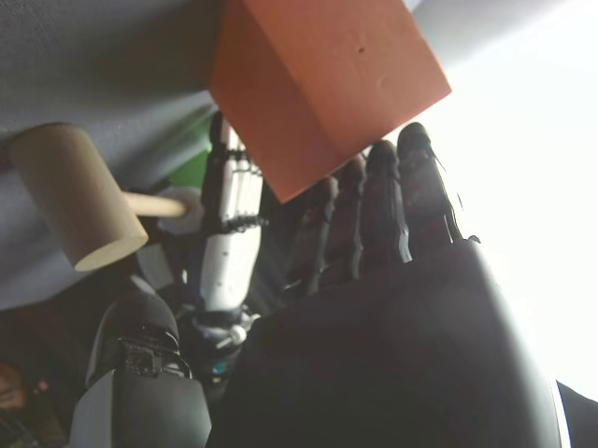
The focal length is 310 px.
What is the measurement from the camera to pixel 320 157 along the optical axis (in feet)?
0.54

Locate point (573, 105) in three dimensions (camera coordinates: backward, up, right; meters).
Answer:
(-0.437, 0.193, 0.366)

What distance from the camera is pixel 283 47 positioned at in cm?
14.3

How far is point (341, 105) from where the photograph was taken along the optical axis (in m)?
0.15

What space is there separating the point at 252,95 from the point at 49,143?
108 millimetres

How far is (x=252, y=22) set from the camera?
14.2cm

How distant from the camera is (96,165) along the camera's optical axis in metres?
0.17

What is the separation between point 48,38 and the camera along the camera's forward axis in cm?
11.1

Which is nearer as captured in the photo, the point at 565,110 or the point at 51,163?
the point at 51,163

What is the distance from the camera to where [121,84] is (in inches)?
6.38

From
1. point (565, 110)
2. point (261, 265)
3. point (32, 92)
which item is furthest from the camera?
point (261, 265)

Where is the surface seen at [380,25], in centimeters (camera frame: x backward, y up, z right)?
(-16.0, 11.1, 3.2)

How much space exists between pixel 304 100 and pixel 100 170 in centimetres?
11.7

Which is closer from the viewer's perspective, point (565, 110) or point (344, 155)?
point (344, 155)

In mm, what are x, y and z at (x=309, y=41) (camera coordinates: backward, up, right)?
(-147, 94, -5)

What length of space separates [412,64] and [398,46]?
0.041 ft

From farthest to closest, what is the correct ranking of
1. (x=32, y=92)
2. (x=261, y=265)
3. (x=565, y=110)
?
(x=261, y=265) > (x=565, y=110) > (x=32, y=92)

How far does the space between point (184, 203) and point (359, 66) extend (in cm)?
18.9

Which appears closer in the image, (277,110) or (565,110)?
(277,110)

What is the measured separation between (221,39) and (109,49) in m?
0.06

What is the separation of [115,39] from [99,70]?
20mm

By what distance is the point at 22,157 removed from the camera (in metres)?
0.15

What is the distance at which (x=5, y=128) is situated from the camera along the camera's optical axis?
0.14 metres
